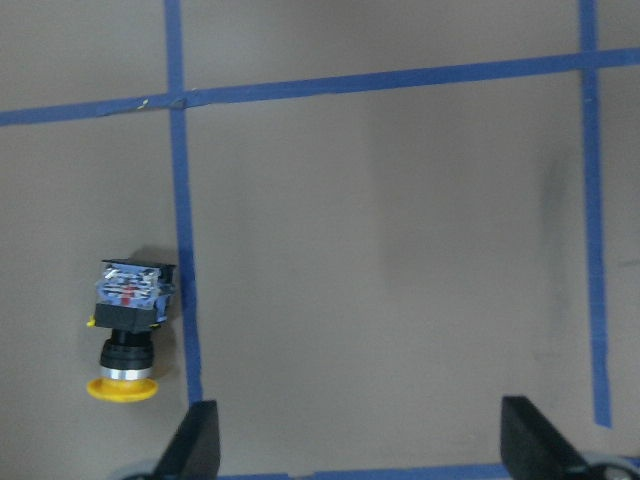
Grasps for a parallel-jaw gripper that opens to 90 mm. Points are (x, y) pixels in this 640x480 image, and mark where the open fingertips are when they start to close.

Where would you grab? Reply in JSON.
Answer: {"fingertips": [[85, 314], [187, 331]]}

